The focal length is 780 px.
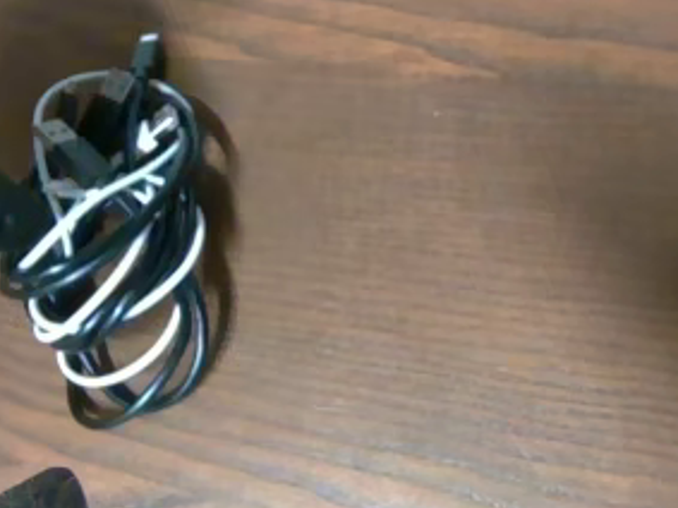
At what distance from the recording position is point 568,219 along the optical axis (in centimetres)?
28.3

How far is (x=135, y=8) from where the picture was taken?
1.228ft

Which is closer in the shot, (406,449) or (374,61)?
(406,449)

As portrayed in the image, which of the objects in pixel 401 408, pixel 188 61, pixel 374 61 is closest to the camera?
pixel 401 408

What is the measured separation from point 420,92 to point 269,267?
0.307 ft

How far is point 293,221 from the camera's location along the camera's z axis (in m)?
0.318

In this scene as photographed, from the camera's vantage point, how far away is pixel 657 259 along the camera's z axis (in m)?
0.269

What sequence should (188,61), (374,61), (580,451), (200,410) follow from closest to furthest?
(580,451)
(200,410)
(374,61)
(188,61)

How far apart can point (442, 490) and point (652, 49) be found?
0.188 metres

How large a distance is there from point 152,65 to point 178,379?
137 millimetres

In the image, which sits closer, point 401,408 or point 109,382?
point 401,408

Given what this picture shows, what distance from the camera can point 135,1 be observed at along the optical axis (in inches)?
14.77

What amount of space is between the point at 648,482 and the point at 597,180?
0.365ft

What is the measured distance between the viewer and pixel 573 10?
0.308 meters

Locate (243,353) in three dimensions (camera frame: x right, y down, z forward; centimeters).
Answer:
(-3.5, 3.8, 30.8)

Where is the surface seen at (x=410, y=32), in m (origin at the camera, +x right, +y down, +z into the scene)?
(0.031, -0.094, 0.328)

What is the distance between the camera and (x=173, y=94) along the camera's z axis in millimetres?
335

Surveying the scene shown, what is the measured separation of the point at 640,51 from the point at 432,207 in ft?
0.341

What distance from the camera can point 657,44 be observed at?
29.3 centimetres

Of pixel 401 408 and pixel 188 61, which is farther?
pixel 188 61

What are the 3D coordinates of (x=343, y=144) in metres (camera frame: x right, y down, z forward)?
(0.003, -0.044, 0.322)

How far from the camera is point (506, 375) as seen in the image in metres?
0.274

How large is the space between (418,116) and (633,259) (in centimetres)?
10.4
